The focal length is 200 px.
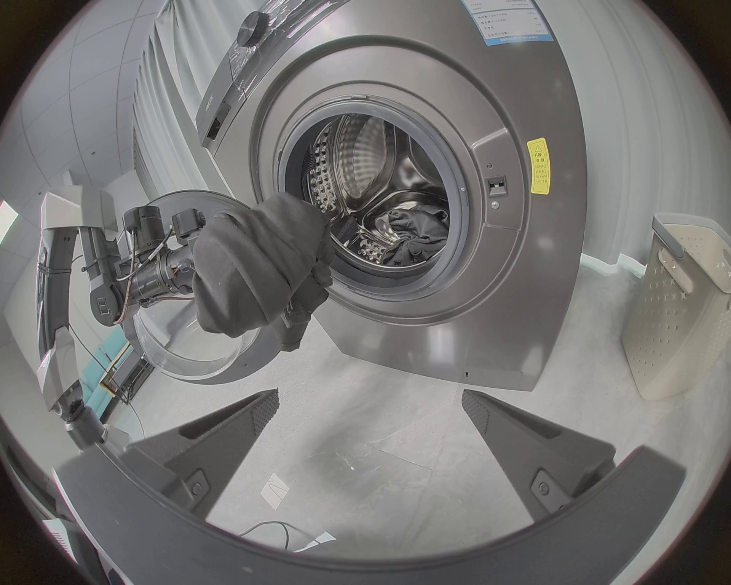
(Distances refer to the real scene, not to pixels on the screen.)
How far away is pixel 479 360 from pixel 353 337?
0.344 metres

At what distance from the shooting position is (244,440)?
6.4 cm

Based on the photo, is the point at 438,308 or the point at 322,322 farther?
the point at 322,322

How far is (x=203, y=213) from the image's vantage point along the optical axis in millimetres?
298

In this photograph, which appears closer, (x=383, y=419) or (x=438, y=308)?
(x=438, y=308)

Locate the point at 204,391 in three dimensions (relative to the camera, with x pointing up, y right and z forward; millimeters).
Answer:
(-593, -959, 891)

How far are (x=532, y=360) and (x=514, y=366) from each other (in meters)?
0.040

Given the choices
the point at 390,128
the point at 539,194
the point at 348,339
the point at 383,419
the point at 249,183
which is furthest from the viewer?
the point at 348,339

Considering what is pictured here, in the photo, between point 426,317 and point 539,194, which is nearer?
point 539,194

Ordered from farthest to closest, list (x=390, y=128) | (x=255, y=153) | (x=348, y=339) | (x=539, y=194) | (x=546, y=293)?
(x=348, y=339) > (x=390, y=128) > (x=255, y=153) > (x=546, y=293) > (x=539, y=194)

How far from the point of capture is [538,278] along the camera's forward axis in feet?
0.668

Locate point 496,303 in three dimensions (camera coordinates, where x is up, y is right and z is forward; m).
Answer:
(-0.018, 0.194, 0.262)

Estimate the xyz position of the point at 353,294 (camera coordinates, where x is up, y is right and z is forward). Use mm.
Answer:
(-7, -27, 434)

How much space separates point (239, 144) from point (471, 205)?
1.329ft

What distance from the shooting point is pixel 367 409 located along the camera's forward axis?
0.522 m

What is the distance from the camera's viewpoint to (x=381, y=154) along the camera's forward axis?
46.1cm

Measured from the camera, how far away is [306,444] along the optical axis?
1.602 ft

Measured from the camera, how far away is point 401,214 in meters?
0.396

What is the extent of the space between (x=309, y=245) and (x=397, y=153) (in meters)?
0.394

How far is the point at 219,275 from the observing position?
167 millimetres

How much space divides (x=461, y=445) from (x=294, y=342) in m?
0.428

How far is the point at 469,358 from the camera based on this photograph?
1.243 feet

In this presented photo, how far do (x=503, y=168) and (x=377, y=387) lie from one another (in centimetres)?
59.7
